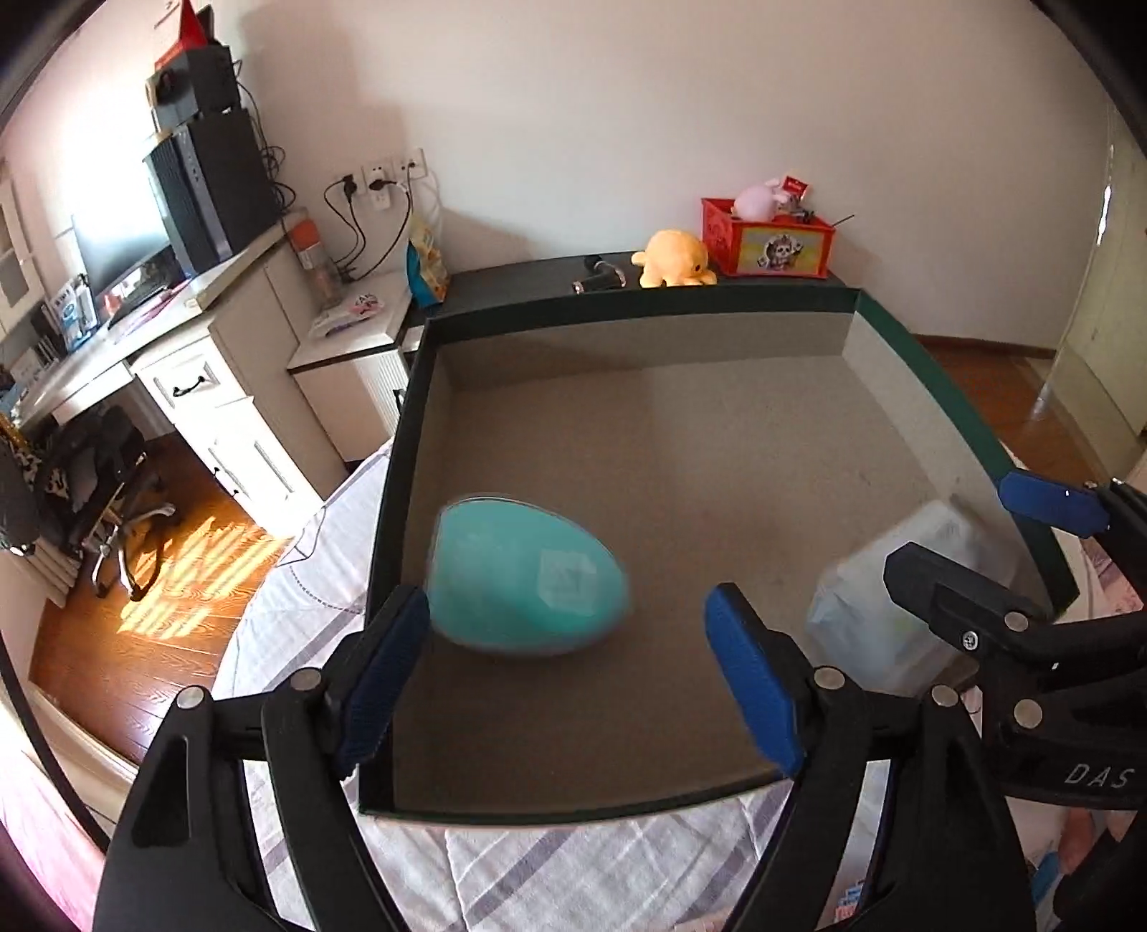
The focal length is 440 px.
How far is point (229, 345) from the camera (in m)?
0.68
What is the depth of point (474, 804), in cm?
12.2
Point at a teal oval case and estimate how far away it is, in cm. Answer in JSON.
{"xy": [515, 581], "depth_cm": 12.3}
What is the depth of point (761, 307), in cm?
23.9
